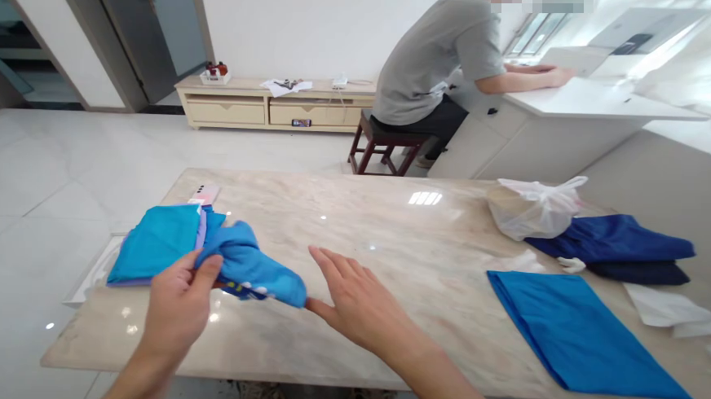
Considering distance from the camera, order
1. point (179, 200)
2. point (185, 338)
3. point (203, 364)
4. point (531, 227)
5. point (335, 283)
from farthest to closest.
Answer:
point (531, 227), point (179, 200), point (203, 364), point (335, 283), point (185, 338)

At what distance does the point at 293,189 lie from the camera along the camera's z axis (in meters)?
0.792

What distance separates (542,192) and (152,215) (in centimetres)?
94.8

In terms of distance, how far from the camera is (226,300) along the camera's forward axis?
0.472 meters

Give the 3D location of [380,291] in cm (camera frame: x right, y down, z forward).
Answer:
(2.7, 15.2, 33.9)

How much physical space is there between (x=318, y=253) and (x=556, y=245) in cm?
66.6

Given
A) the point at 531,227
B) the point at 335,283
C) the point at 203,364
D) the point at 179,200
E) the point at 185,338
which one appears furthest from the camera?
the point at 531,227

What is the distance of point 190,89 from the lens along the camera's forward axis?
1579 mm

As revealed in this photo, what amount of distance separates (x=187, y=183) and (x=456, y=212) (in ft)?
2.725

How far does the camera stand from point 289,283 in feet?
1.071

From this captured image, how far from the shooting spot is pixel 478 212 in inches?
33.84

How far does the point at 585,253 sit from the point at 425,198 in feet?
1.212

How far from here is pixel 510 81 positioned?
40.28 inches

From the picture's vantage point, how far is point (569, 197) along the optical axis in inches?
30.14

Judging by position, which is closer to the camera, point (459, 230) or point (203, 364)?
point (203, 364)

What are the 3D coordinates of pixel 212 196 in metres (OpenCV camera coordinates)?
(-0.418, -0.013, 0.672)

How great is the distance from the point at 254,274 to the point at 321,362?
0.289m

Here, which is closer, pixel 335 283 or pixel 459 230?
pixel 335 283

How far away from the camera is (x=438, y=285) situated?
61.4 cm

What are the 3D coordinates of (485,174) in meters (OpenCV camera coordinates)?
(0.506, -0.135, 1.214)

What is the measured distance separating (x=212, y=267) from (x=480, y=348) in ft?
1.707

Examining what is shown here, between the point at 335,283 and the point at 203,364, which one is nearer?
the point at 335,283

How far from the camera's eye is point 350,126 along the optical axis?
205.4 cm
